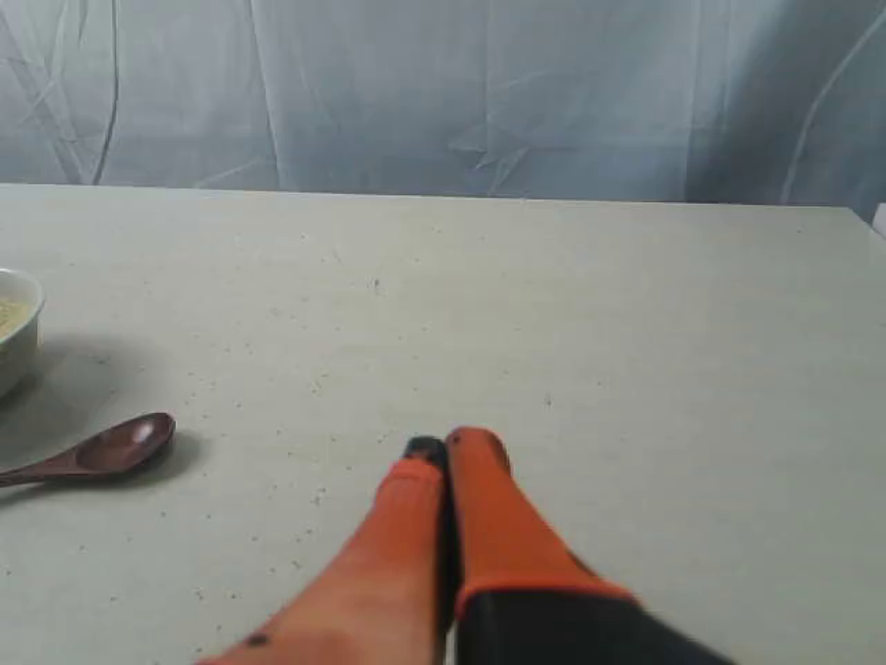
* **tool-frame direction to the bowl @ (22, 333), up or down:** down
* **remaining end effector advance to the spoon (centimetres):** 22.1
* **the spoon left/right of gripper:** left
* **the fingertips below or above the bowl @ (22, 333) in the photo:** below
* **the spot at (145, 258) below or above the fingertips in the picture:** above
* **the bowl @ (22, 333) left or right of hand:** left
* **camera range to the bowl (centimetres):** 38.1
